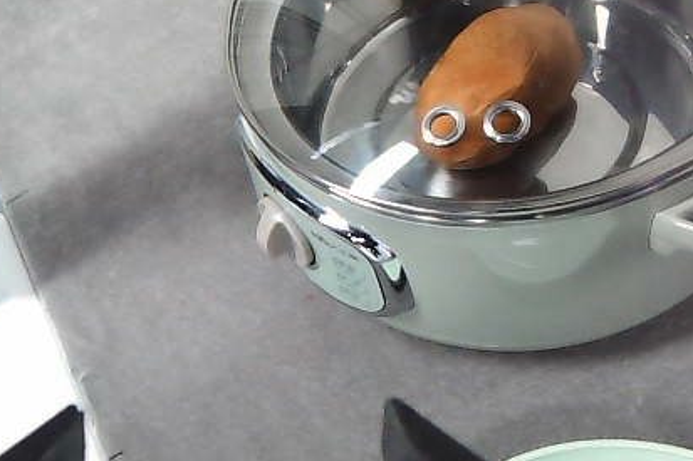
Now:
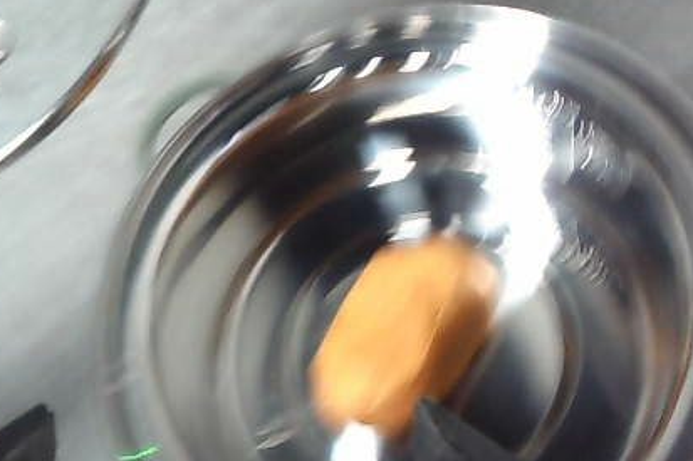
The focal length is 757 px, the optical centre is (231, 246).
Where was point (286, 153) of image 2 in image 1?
out of view
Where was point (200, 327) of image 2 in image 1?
[308, 87]
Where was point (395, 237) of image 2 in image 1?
hidden
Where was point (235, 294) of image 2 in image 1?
[336, 75]
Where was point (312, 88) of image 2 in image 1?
out of view
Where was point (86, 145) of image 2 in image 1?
out of view
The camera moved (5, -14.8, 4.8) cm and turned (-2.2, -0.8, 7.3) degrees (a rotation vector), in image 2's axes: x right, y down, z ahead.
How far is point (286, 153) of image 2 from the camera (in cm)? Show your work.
Match in image 1: out of view, so can't triangulate
Estimated depth: about 35.6 cm
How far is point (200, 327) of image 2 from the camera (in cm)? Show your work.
Match in image 1: (308, 87)
Lens distortion: small
Without the rotation = (308, 87) rotated by (2.2, 0.8, -7.3) degrees = (296, 47)
Parallax in y = 47 - 327 = -280 px
Pixels from centre = 47 - 246 = -199 px
Depth = (focal length * move down - pixels from centre * move ahead) / parallax = (757 * (-14.8) - (-199) * 4.8) / (-280) = (-11203.6 - (-955.2)) / (-280) = -10248.4 / (-280) = 36.6 cm
